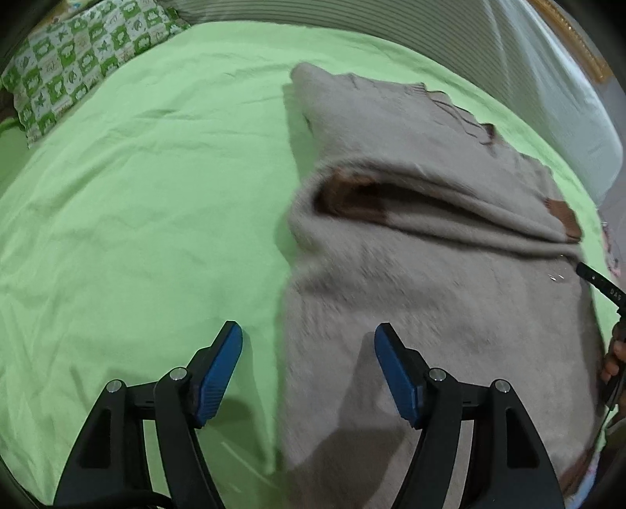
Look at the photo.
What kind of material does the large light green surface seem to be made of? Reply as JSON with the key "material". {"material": "fabric"}
Tell me the distance between the camera and the point at [336, 286]. 12.3cm
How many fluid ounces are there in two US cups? There are 16 US fluid ounces in two US cups.
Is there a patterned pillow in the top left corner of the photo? Yes, there is.
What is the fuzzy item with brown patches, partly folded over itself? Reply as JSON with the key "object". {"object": "sweater"}
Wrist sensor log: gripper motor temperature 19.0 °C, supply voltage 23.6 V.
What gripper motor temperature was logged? 19.0 °C
